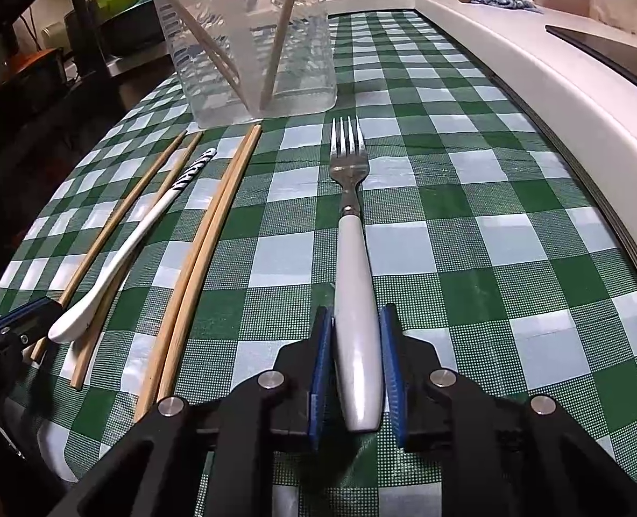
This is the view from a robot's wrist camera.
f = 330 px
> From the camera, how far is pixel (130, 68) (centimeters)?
Approximately 67.0 cm.
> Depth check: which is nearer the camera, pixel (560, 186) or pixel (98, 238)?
That's pixel (560, 186).
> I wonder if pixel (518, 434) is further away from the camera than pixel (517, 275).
Nope.
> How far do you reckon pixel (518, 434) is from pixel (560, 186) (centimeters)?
Just about 16.6 cm.
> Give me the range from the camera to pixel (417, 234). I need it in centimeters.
It's roughly 15.7 cm from the lens.
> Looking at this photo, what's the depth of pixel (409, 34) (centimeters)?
Its depth is about 42.8 cm.
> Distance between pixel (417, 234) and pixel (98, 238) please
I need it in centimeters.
About 22.1 cm.
